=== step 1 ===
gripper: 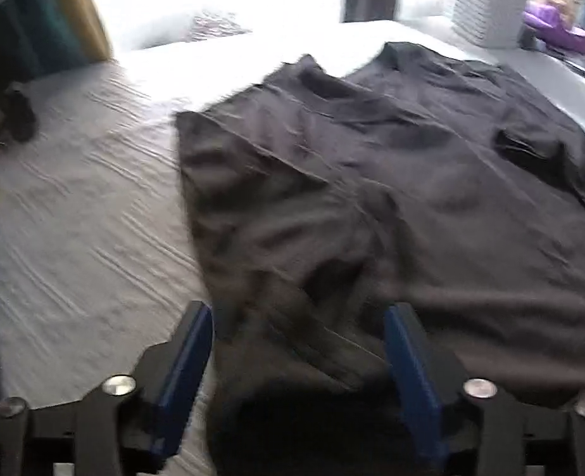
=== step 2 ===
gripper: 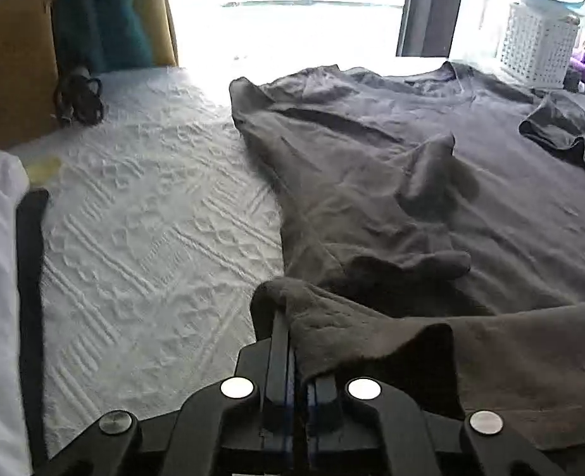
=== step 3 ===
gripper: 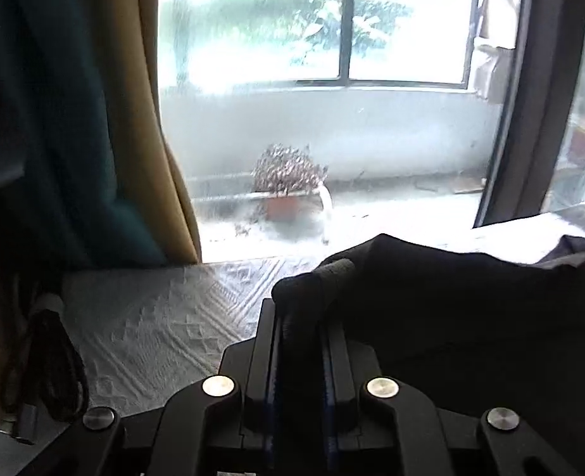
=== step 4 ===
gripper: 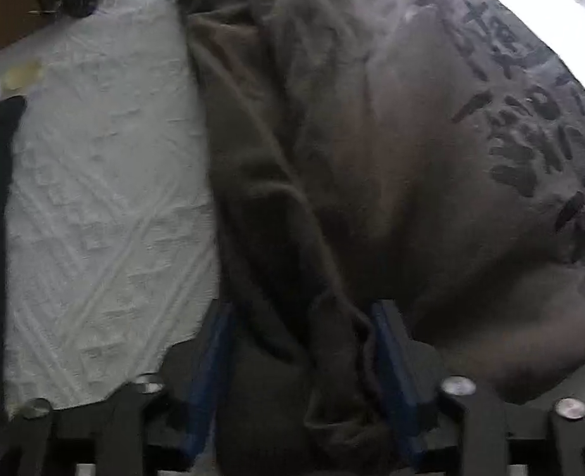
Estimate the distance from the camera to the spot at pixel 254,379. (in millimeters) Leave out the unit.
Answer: 113
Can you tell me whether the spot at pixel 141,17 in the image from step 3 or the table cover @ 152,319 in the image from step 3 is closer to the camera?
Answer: spot at pixel 141,17 in the image from step 3
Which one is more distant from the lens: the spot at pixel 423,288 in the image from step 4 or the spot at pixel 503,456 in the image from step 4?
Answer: spot at pixel 423,288 in the image from step 4
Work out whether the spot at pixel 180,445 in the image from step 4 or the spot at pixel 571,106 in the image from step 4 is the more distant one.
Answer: spot at pixel 571,106 in the image from step 4
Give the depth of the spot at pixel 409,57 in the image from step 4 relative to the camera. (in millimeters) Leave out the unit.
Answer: 155
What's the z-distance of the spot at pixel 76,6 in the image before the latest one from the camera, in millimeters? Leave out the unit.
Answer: 144
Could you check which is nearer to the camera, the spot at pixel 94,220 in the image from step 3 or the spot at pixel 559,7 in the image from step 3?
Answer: spot at pixel 94,220 in the image from step 3
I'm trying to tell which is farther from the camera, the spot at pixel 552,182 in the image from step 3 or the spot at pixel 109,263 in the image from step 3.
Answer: spot at pixel 552,182 in the image from step 3
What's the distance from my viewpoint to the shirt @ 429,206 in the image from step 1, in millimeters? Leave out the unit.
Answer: 271
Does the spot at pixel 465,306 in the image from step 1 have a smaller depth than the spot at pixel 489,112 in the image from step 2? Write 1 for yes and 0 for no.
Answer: 1
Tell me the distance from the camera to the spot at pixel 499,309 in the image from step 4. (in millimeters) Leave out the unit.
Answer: 125
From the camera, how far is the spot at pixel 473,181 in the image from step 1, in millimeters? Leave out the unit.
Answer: 291
